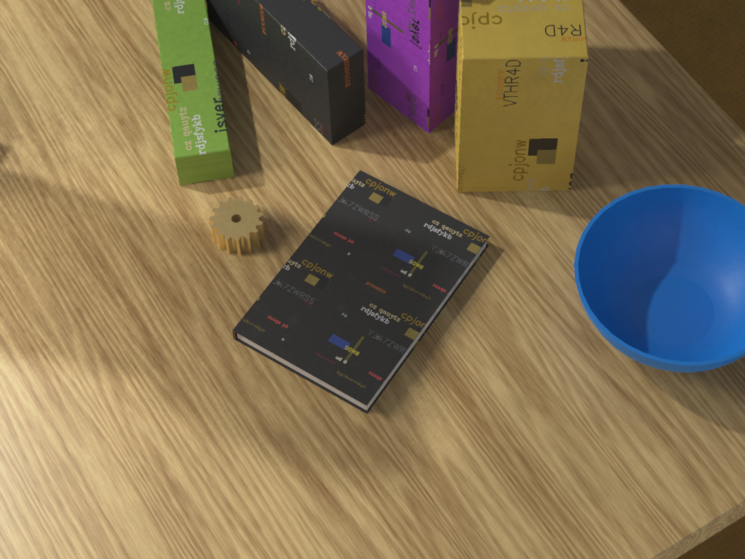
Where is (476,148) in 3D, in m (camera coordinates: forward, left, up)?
(1.300, -0.080, 0.101)

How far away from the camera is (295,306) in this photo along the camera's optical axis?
127.9cm

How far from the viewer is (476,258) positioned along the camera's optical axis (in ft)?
4.31

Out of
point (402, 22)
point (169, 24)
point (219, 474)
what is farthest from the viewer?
point (169, 24)

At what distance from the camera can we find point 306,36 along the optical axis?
1316 millimetres

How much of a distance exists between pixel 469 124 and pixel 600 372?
8.30 inches

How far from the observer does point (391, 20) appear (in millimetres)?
1306

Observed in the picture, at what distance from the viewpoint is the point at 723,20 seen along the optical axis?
2.64 metres

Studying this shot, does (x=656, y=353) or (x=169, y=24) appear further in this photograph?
(x=169, y=24)

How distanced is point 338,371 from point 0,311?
0.886ft

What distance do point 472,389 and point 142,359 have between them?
0.819ft

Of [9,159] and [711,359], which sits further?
[9,159]

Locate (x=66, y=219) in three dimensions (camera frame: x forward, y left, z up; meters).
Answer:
(1.343, 0.244, 0.048)

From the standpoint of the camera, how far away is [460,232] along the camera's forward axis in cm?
131.2

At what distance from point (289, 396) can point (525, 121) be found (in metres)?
0.27

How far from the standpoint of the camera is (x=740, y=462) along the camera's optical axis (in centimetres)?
121.6

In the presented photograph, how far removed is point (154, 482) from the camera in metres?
1.22

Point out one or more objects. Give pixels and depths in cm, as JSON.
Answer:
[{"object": "box", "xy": [192, 91], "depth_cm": 136.2}, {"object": "gear", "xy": [237, 226], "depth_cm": 131.1}]
